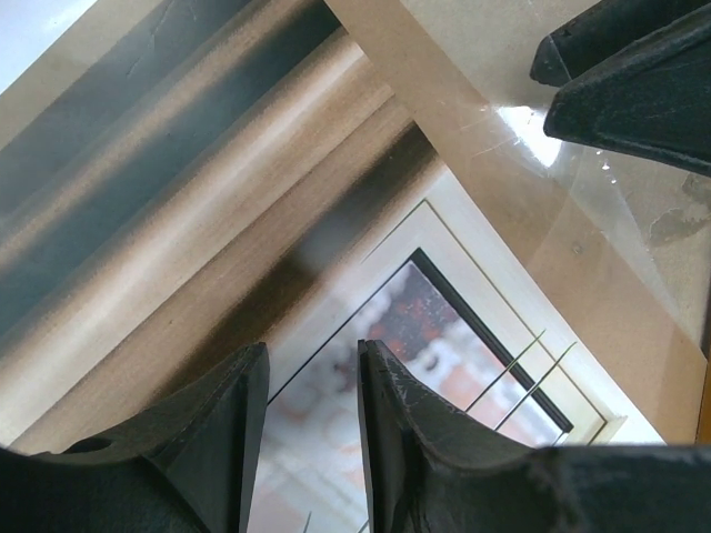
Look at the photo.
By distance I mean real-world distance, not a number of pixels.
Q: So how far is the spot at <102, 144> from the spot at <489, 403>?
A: 154 mm
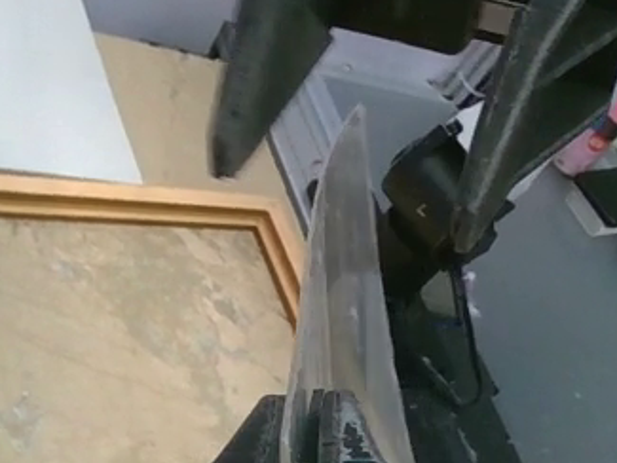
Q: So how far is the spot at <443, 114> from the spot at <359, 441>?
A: 837 mm
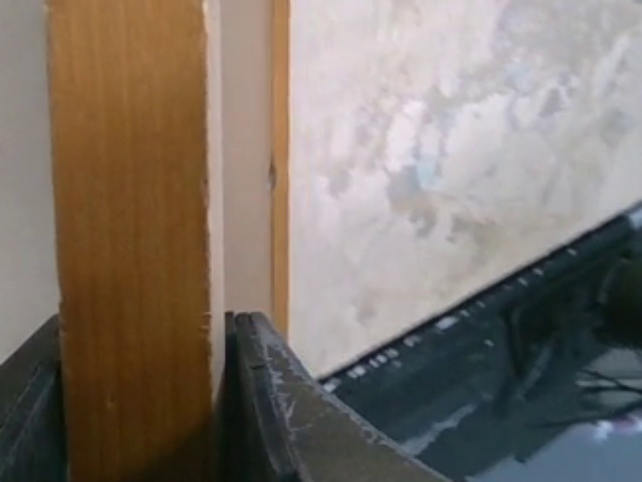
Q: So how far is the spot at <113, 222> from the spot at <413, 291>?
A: 426 mm
